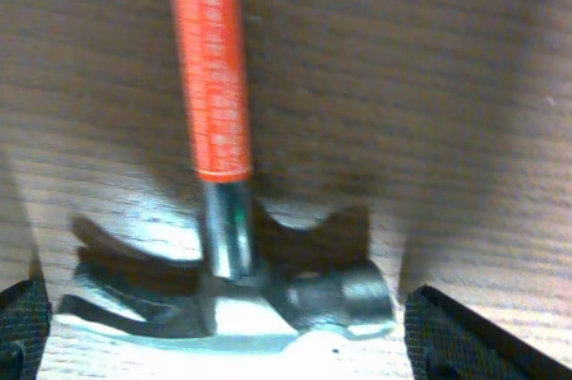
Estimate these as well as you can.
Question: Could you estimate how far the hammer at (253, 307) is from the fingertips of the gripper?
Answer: About 16 millimeters

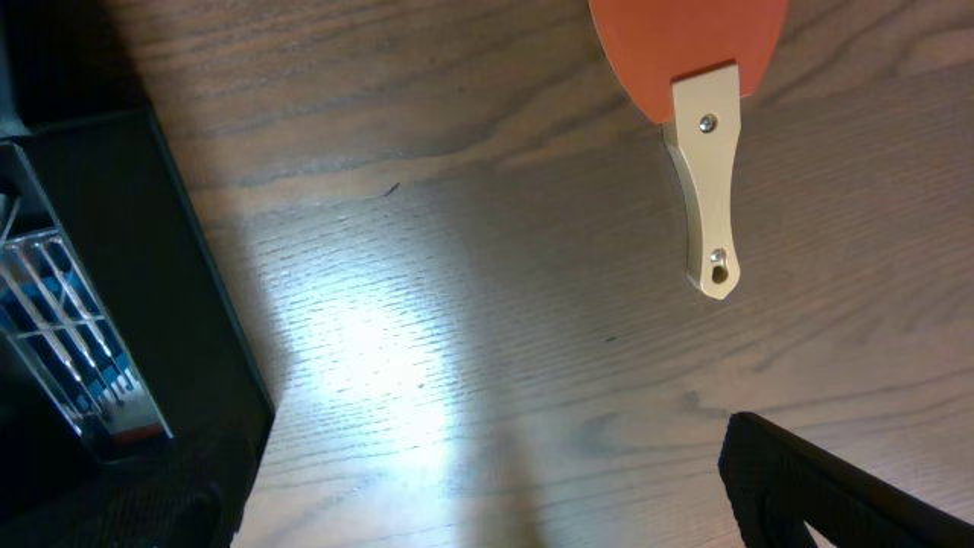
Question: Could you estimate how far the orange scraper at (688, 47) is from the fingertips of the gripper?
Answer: About 217 millimeters

